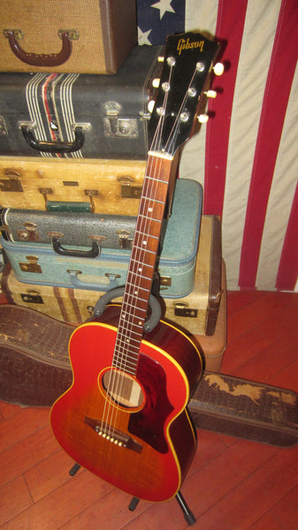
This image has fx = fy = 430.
1. Check the length of the guitar string located at <129, 295>.
Roughly 784mm.
2. Please tell me how long the acoustic guitar is.
Roughly 990mm.
3. is the vintage suitcase located at <204, 283> thinner than 80mm across
Yes or no?
No.
4. Work out how far the acoustic guitar is from the camera's viewpoint.
Roughly 906mm.
5. More than 40mm wide: is that true of the suitcase latch located at <118, 122>? Yes or no?
Yes.
